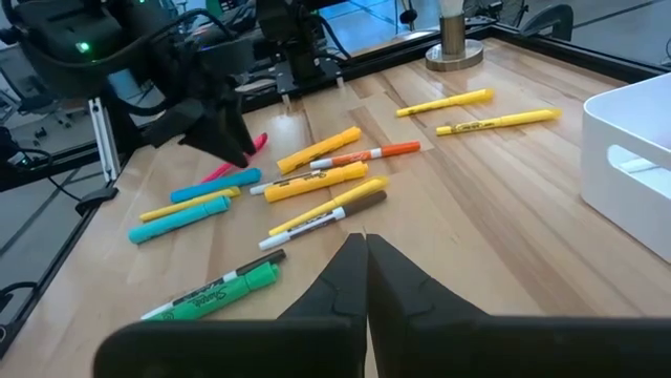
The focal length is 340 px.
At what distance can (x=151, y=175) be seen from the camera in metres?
0.540

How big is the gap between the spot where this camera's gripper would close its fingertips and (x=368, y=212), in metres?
0.237

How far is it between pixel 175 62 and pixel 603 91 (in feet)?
1.631

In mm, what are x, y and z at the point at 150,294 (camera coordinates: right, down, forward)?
(-177, 99, 328)

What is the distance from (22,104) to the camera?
3542mm

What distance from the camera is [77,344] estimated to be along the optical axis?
301 millimetres

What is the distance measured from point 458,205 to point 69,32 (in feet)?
1.209

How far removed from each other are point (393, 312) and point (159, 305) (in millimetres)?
310

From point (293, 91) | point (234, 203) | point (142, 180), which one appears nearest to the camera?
point (234, 203)

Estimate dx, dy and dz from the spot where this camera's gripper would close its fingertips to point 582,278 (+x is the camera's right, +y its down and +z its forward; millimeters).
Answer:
(164, 42, 127)

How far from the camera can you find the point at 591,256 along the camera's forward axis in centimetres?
24.8

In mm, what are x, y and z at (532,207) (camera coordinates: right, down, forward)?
(176, 14, 298)

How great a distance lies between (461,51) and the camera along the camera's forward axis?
579 millimetres

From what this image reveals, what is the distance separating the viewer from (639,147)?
0.713 ft

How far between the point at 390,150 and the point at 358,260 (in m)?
0.341

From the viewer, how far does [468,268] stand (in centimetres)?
26.6

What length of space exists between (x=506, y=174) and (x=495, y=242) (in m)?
0.093

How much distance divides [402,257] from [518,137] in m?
0.362

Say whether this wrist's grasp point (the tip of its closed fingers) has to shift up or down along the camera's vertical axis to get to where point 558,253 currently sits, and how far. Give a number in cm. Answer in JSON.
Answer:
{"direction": "down", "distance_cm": 2.8}

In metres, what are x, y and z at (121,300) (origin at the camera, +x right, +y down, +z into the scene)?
(-0.207, 0.107, 0.331)

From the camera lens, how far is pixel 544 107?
0.415m

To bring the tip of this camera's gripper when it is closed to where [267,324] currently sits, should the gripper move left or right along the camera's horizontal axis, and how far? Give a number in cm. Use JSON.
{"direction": "left", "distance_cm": 1.7}

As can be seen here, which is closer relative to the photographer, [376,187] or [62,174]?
[376,187]

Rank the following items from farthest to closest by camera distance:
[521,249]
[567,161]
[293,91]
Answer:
[293,91]
[567,161]
[521,249]

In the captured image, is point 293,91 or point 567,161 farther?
point 293,91

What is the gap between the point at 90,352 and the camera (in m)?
0.291

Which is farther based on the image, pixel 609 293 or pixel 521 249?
pixel 521 249
